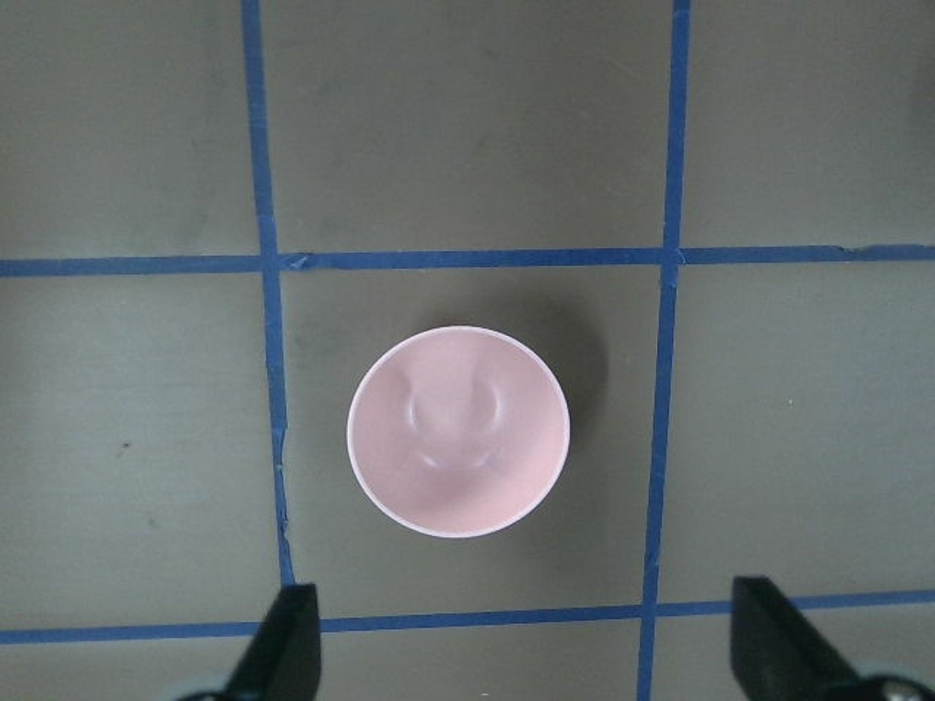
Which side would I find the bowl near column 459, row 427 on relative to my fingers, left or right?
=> Left.
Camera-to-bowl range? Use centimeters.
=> 41.6 cm.
